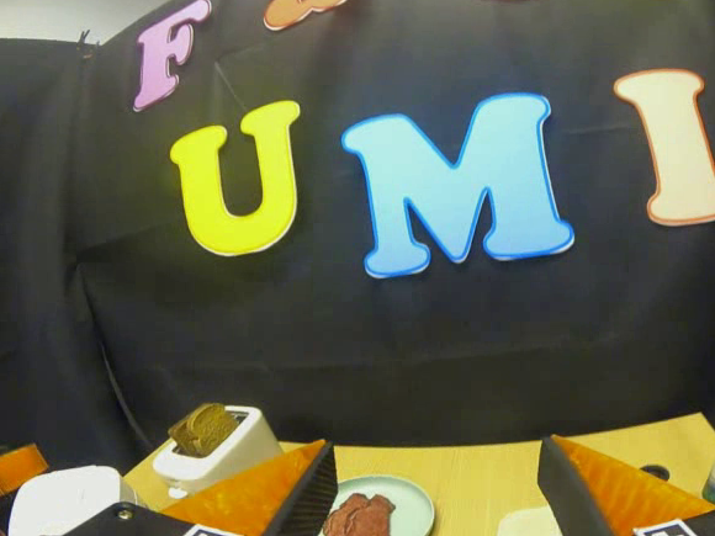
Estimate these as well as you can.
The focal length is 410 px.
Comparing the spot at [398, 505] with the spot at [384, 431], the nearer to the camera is the spot at [398, 505].
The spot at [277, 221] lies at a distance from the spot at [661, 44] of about 77.9 cm.
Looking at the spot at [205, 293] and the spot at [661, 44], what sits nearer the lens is the spot at [661, 44].
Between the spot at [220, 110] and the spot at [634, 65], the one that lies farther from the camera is the spot at [220, 110].
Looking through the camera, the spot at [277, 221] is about 70.3 cm away.
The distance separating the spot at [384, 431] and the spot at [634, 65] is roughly 86.8 cm.
